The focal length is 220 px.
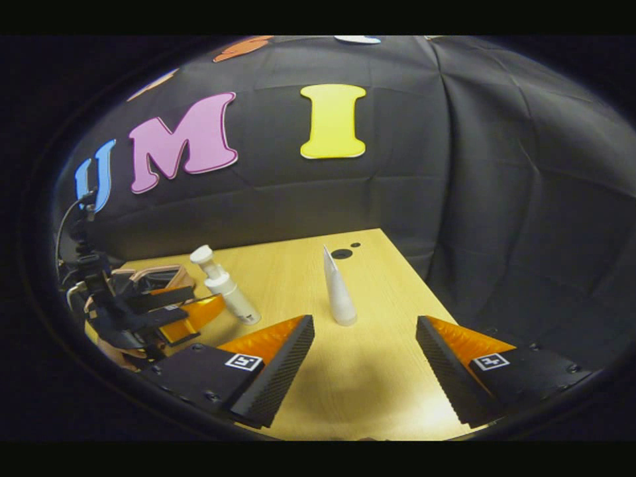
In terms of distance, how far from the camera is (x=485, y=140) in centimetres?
39.7

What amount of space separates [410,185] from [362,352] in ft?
1.674

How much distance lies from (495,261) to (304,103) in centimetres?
73.3

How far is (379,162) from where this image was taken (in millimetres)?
510

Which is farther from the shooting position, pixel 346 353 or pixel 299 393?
pixel 346 353

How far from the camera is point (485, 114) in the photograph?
0.363 meters

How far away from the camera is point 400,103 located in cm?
42.8

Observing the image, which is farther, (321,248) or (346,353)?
(321,248)

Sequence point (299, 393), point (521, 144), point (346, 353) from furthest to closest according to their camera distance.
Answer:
point (521, 144) > point (346, 353) > point (299, 393)

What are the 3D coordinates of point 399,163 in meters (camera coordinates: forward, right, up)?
(0.513, 0.212, 0.237)

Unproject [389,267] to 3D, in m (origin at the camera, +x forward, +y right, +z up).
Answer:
(0.442, 0.157, -0.073)

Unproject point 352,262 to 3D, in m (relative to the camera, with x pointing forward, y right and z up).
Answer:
(0.485, 0.080, -0.064)

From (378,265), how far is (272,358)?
1.313ft

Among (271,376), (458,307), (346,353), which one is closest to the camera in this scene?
(271,376)

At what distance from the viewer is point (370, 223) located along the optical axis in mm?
621

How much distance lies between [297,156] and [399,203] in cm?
32.8

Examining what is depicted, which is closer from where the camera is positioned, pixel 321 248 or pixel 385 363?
pixel 385 363

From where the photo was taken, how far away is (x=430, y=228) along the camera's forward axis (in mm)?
644

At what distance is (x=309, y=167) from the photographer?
1.646ft

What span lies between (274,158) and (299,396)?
20.98 inches

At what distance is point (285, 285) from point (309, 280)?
53 mm

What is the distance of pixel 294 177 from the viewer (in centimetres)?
51.4

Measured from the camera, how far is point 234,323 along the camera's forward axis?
0.348 metres
